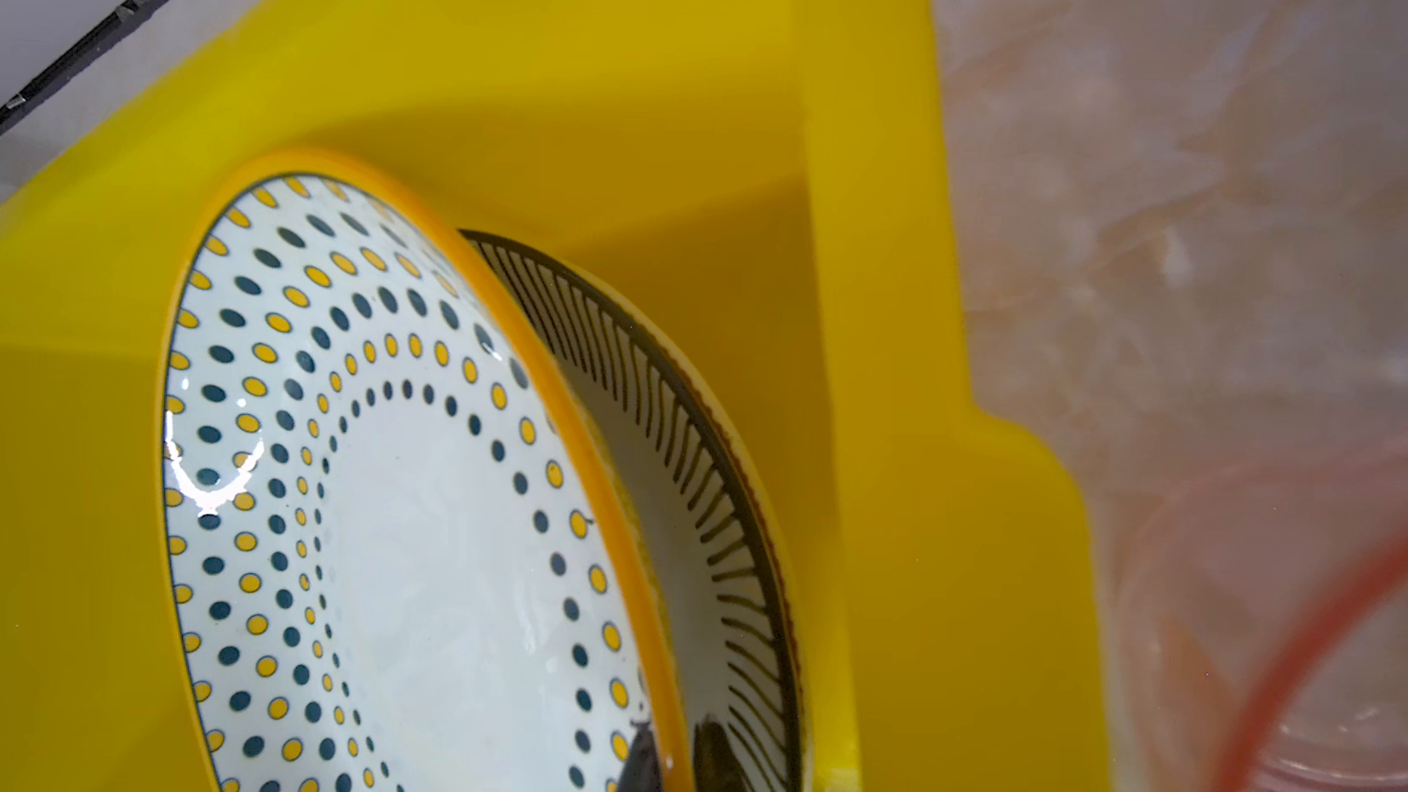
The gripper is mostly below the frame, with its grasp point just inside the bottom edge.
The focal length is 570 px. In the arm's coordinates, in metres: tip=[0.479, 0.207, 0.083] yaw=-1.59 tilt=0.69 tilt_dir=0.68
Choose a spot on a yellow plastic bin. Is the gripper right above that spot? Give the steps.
Yellow plastic bin: pixel (534, 111)
Going straight down, the gripper lands at: (791, 635)
Offset right in the image ≈ -0.034 m
Offset up in the image ≈ 0.112 m
Image right, in the arm's axes = (cos(yaw), sin(yaw)) = (cos(-1.59), sin(-1.59)) = (-0.019, -1.000)
Image up, in the arm's axes = (-sin(yaw), cos(yaw)) = (1.000, -0.019)
Move = offset right × image right + offset up × image up = -0.034 × (-0.019, -1.000) + 0.112 × (1.000, -0.019) = (0.113, 0.032) m
Target = tip + move = (0.479, 0.207) + (0.113, 0.032) = (0.592, 0.239) m
Distance to move = √(0.113² + 0.032²) = 0.117 m
Lined up (within 0.02 m)? 0.117 ≥ 0.02, so no
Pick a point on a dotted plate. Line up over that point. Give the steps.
Dotted plate: pixel (409, 637)
Going straight down, the gripper lands at: (791, 635)
Offset right in the image ≈ -0.100 m
Offset up in the image ≈ -0.003 m
Image right, in the arm's axes = (cos(yaw), sin(yaw)) = (cos(-1.59), sin(-1.59)) = (-0.019, -1.000)
Image up, in the arm's axes = (-sin(yaw), cos(yaw)) = (1.000, -0.019)
Move = offset right × image right + offset up × image up = -0.100 × (-0.019, -1.000) + (-0.003) × (1.000, -0.019) = (-0.001, 0.100) m
Target = tip + move = (0.479, 0.207) + (-0.001, 0.100) = (0.478, 0.307) m
Distance to move = √((-0.001)² + 0.100²) = 0.100 m
Already lined up (within 0.02 m)? 0.100 ≥ 0.02, so no
